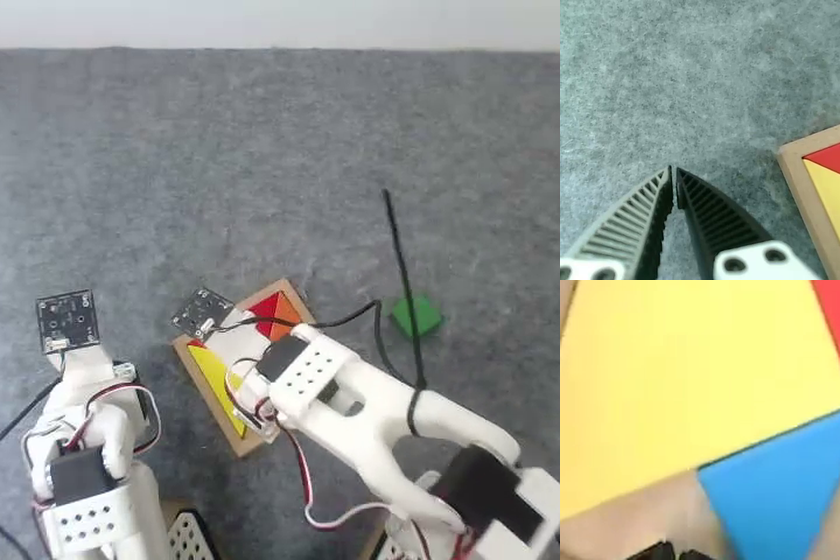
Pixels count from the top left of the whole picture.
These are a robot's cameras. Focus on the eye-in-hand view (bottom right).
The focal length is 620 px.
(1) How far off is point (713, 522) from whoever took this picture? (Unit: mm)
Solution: 130 mm
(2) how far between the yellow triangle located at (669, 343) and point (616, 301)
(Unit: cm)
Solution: 1.2 cm
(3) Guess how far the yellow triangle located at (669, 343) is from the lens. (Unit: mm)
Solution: 113 mm
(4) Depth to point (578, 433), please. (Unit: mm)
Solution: 118 mm
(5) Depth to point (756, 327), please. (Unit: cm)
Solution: 11.1 cm
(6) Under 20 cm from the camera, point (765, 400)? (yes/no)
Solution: yes
